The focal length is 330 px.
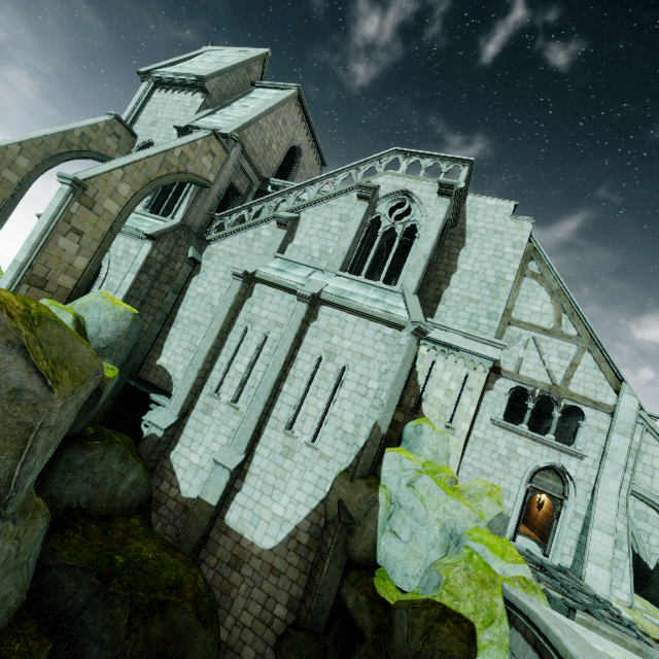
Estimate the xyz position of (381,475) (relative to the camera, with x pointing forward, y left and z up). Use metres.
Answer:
(10.45, -1.65, -4.62)

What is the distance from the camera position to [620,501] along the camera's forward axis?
39.3 ft

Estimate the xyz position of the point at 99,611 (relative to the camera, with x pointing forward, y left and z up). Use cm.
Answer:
(725, 507, -620)

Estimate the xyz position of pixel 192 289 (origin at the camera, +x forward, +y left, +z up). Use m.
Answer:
(15.88, 6.63, 1.91)

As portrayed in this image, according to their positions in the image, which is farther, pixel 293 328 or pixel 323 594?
pixel 293 328

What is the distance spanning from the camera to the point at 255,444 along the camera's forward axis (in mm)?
11844

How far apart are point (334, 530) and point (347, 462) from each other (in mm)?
1956

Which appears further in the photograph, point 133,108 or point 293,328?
point 133,108

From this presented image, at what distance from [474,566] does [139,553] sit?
27.7 ft

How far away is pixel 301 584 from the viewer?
32.6ft

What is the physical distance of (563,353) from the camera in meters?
13.9

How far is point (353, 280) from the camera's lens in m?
13.4

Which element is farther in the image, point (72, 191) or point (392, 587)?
point (72, 191)

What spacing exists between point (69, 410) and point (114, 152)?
17871 mm

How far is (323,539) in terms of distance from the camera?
10117mm

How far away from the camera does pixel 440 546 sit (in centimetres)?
823

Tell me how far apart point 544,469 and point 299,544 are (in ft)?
32.6

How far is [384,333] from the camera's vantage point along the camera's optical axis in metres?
11.8

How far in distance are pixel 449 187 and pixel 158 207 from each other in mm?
18236

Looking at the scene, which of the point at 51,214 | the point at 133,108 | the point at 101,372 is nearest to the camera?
the point at 101,372

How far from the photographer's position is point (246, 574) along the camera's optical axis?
10320mm

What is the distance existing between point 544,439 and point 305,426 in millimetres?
9524

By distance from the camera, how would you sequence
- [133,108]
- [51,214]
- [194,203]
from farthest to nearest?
[133,108]
[194,203]
[51,214]
